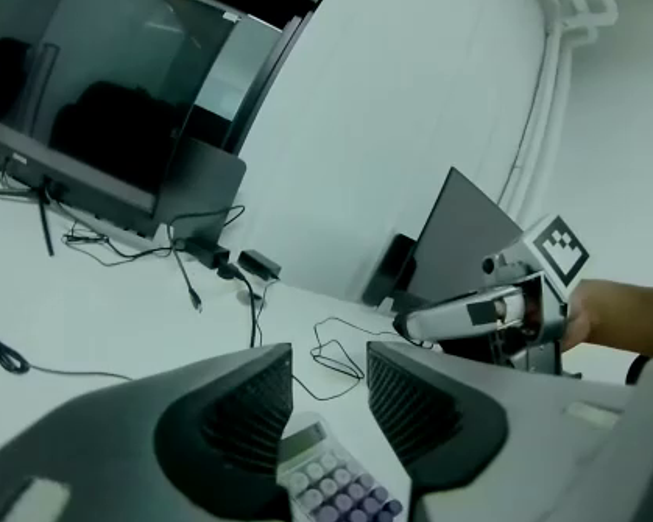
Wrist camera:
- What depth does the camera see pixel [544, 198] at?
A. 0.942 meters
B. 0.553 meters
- A. 0.942 meters
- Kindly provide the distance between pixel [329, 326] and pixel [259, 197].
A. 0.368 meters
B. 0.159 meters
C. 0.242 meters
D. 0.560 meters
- A. 0.368 meters
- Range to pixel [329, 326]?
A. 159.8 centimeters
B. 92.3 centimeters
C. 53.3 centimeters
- C. 53.3 centimeters
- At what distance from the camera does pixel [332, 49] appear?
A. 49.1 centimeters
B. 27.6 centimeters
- A. 49.1 centimeters
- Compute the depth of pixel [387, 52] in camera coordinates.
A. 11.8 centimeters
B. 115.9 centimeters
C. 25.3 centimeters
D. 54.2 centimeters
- D. 54.2 centimeters
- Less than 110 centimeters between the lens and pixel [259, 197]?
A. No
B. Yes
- B. Yes
